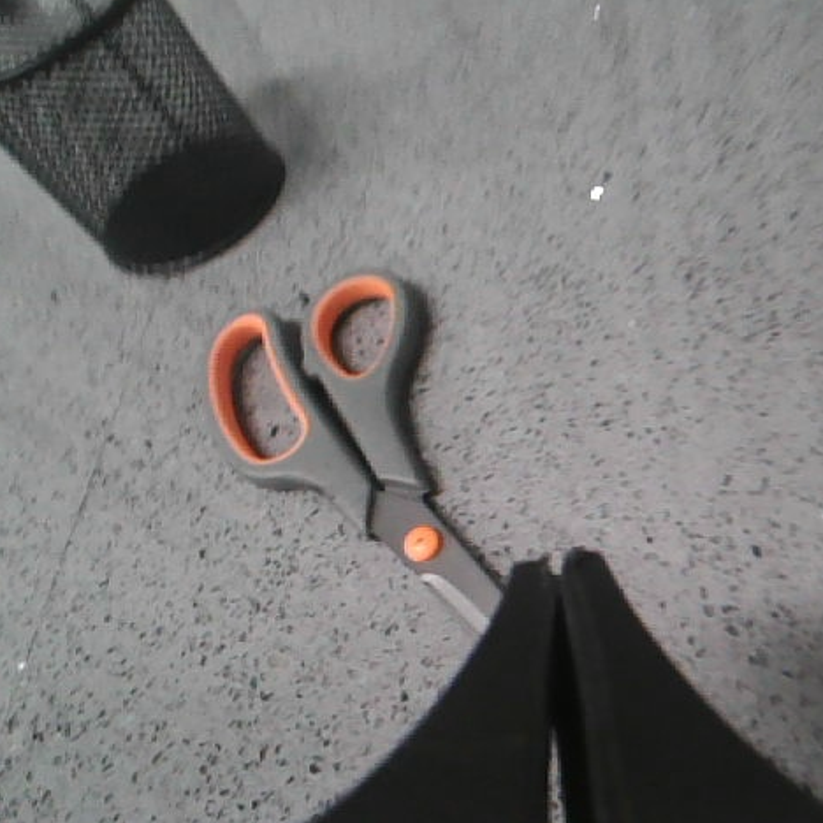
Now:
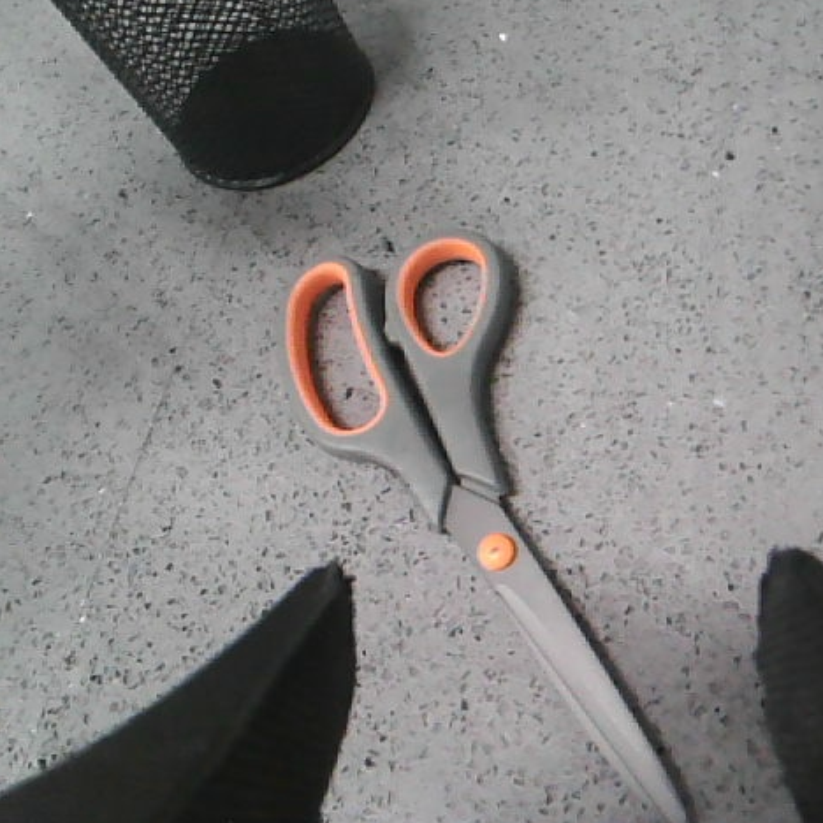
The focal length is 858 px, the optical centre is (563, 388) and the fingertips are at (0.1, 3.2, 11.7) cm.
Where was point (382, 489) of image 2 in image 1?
[311, 511]
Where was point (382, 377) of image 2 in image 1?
[302, 406]
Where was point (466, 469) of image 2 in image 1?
[388, 474]
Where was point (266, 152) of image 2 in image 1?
[184, 235]
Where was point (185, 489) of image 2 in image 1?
[120, 544]
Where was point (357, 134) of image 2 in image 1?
[271, 211]
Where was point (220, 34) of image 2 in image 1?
[142, 150]
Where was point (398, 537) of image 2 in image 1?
[329, 552]
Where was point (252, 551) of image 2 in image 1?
[188, 589]
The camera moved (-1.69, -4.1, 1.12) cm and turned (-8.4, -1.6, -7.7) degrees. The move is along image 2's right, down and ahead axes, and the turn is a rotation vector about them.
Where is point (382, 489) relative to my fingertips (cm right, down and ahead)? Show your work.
In image 1: (311, 511)
Lens distortion: small
Corrected for the turn = (311, 511) rotated by (8.4, 1.6, 7.7) degrees = (333, 352)
Parallax in y = 352 - 489 = -137 px
Pixels from centre = 352 - 388 = -36 px
Depth = (focal length * move down - pixels from centre * move ahead) / parallax = (858 * (-4.1) - (-36) * 1.12) / (-137) = (-3517.8 - (-40.32)) / (-137) = -3477.48 / (-137) = 25.4 cm
Right of the camera = (x - centre x) * depth / focal length = (382 - 563) * 25.4 / 858 = -5.4 cm
Down from the camera = (y - centre y) * depth / focal length = (489 - 388) * 25.4 / 858 = 3.0 cm
Offset = (right, down, depth) - fingertips = (-5.4, 3.0, 25.4) - (0.1, 3.2, 11.7) = (-5.5, -0.2, 13.7) cm
Between the fingers? no
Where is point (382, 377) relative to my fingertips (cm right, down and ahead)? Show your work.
In image 1: (302, 406)
Lens distortion: small
Corrected for the turn = (302, 406) rotated by (8.4, 1.6, 7.7) degrees = (334, 247)
Parallax in y = 247 - 377 = -130 px
Pixels from centre = 247 - 388 = -141 px
Depth = (focal length * move down - pixels from centre * move ahead) / parallax = (858 * (-4.1) - (-141) * 1.12) / (-130) = (-3517.8 - (-157.92)) / (-130) = -3359.88 / (-130) = 25.8 cm
Right of the camera = (x - centre x) * depth / focal length = (382 - 563) * 25.8 / 858 = -5.4 cm
Down from the camera = (y - centre y) * depth / focal length = (377 - 388) * 25.8 / 858 = -0.3 cm
Offset = (right, down, depth) - fingertips = (-5.4, -0.3, 25.8) - (0.1, 3.2, 11.7) = (-5.5, -3.5, 14.1) cm
Between the fingers? no
